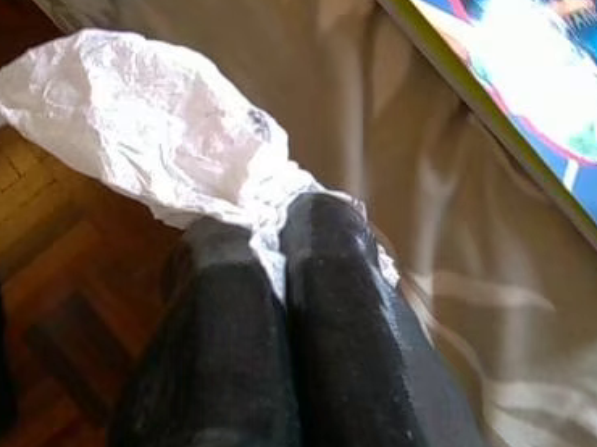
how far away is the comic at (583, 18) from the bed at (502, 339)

12.3 centimeters.

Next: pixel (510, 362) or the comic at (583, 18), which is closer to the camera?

The comic at (583, 18).

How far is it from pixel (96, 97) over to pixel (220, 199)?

2.5 centimeters.

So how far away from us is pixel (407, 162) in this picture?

24.5 centimeters.

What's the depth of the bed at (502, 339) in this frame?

26.1 centimeters.

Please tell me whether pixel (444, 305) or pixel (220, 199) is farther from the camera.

Pixel (444, 305).

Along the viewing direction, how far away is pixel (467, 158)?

23.9 centimeters.

